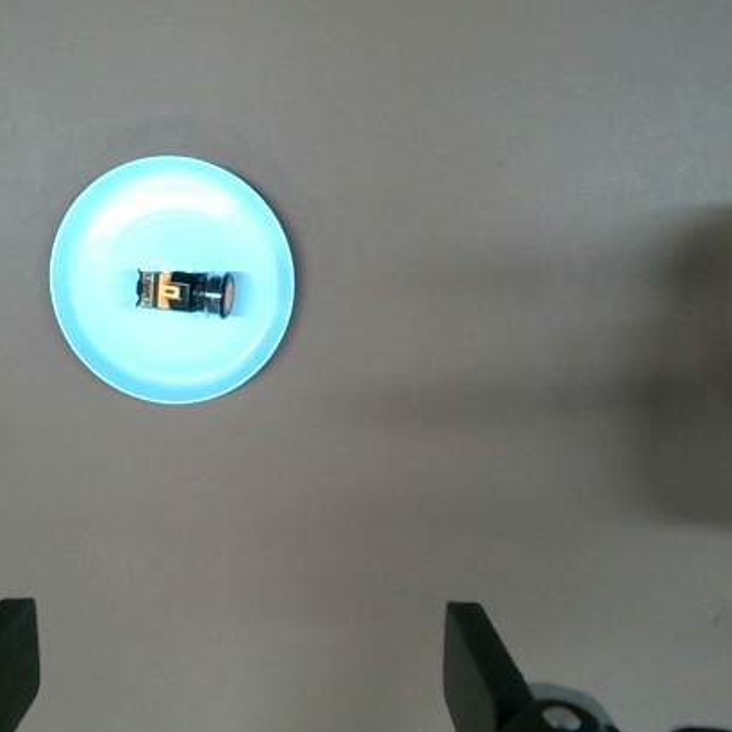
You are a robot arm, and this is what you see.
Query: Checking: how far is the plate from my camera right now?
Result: Approx. 54.6 centimetres.
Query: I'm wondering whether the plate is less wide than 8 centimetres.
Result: No.
